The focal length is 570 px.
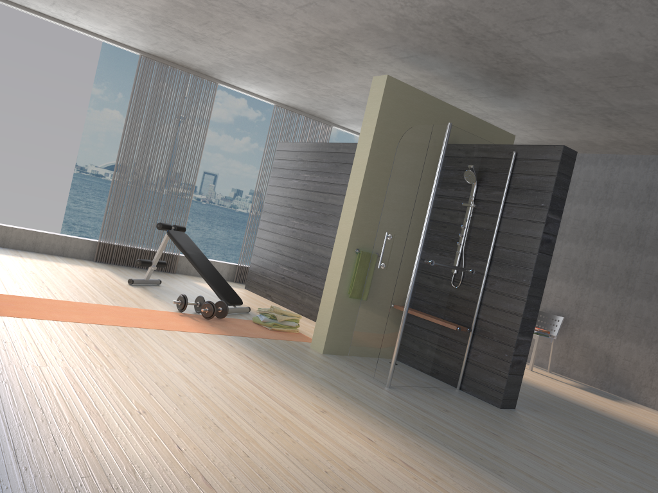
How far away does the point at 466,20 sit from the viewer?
410 centimetres

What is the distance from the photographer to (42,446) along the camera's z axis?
221 cm

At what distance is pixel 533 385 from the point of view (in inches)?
231

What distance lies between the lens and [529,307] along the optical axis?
179 inches

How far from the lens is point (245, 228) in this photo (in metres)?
37.0

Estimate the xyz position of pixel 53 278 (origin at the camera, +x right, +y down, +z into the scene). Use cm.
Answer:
(-272, 31, 563)

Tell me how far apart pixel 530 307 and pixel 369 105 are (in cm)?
222

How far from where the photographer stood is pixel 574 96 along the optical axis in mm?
5179

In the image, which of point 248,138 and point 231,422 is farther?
point 248,138

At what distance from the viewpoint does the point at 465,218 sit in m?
4.56

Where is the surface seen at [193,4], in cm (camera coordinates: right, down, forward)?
(-121, -216, 509)

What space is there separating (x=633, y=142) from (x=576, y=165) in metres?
1.09

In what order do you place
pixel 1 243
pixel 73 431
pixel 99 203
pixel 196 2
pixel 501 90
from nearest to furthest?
pixel 73 431 < pixel 196 2 < pixel 501 90 < pixel 1 243 < pixel 99 203

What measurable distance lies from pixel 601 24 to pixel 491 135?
7.22 feet

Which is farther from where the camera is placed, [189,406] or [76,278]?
[76,278]

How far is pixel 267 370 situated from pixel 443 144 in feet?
6.98

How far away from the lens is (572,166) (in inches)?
180

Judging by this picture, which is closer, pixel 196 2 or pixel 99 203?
pixel 196 2

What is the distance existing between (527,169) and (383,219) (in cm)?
126

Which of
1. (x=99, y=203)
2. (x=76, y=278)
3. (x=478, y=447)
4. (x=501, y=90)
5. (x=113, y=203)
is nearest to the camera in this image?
(x=478, y=447)

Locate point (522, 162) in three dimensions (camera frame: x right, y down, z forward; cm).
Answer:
(161, -70, 476)

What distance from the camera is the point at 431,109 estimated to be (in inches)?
209

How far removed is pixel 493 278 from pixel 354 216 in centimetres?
129
